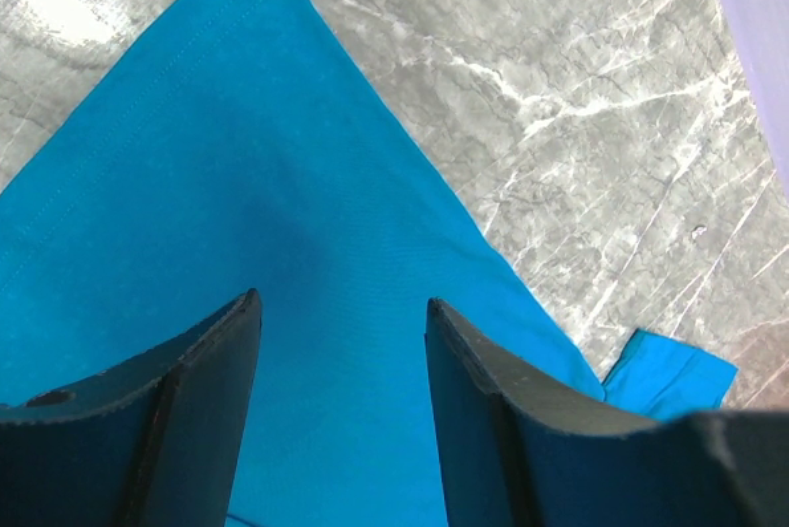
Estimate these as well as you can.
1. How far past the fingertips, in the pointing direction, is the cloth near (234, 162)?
0.085 metres
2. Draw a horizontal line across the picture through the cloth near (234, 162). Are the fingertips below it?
yes
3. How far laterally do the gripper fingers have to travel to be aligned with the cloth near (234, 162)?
0.050 metres to the left
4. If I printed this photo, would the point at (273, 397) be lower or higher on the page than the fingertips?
lower
